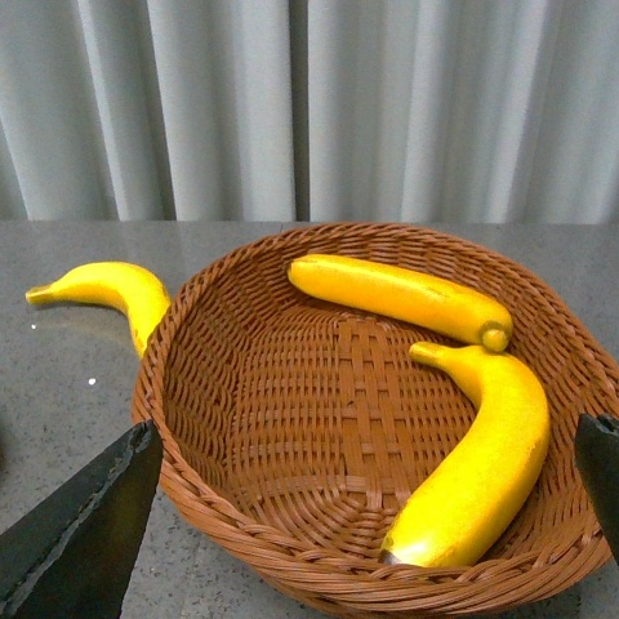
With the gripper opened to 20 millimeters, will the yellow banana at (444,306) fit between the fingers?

No.

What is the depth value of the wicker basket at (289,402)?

About 324 millimeters.

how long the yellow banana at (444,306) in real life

About 173 millimeters.

